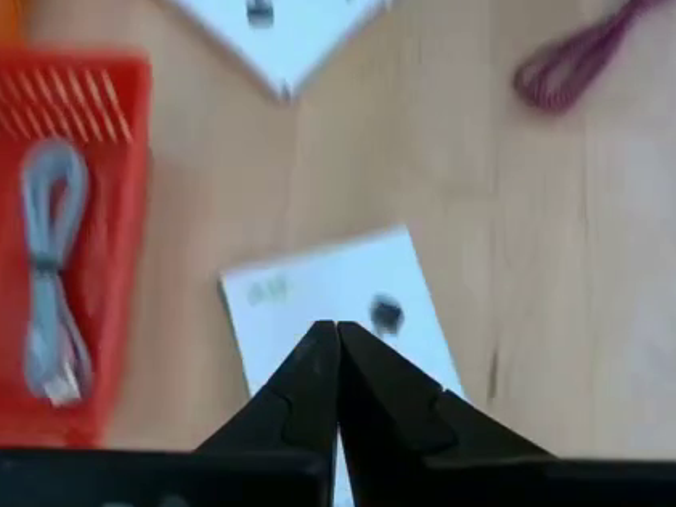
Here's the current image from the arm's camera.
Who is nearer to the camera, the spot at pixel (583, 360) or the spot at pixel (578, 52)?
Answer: spot at pixel (583, 360)
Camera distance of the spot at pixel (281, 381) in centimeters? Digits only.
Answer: 7.6
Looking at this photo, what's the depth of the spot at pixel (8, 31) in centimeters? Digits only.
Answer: 21.8
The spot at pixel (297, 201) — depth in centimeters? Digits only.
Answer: 23.4
